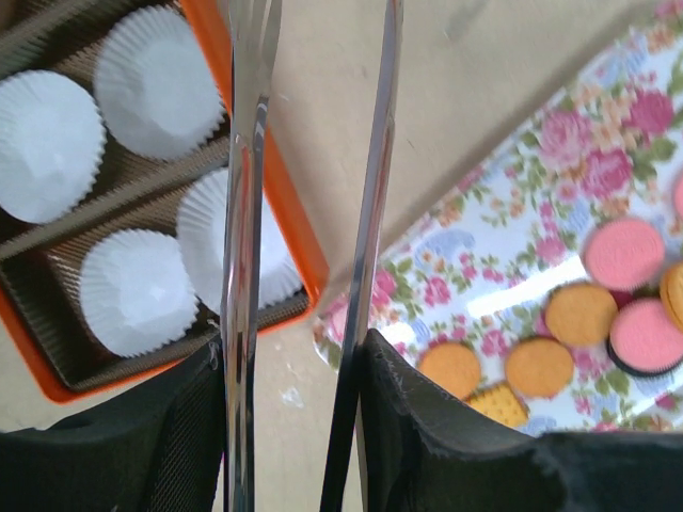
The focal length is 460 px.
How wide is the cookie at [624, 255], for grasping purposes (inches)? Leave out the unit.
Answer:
2
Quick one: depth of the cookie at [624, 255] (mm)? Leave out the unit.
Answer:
278
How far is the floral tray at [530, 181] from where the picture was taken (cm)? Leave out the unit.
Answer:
28
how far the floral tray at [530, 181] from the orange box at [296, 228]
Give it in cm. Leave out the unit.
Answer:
15
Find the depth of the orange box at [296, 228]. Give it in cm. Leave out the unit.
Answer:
26
